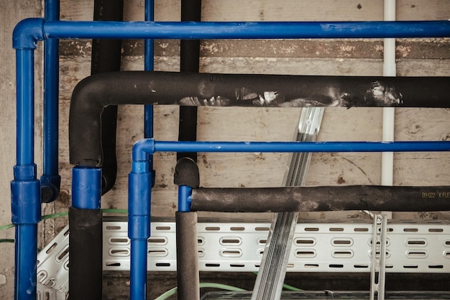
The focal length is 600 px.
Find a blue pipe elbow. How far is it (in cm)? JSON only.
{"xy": [28, 33], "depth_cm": 131.4}
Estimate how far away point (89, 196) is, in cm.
133.6
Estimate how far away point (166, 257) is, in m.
1.612
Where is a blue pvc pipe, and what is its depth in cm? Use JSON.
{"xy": [24, 106], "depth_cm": 134.3}
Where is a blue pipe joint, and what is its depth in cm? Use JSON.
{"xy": [139, 201], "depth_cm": 136.6}
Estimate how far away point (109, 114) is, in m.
1.582
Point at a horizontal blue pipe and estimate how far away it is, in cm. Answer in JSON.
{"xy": [225, 29], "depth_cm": 130.7}
